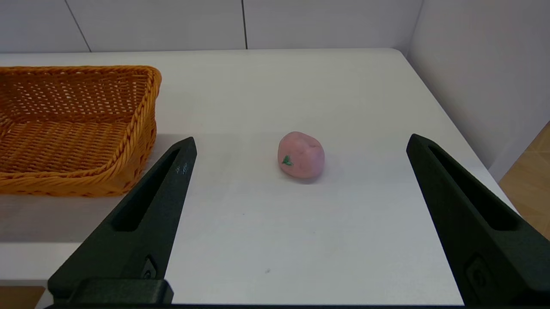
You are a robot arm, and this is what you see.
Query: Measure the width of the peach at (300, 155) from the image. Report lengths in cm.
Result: 5.6
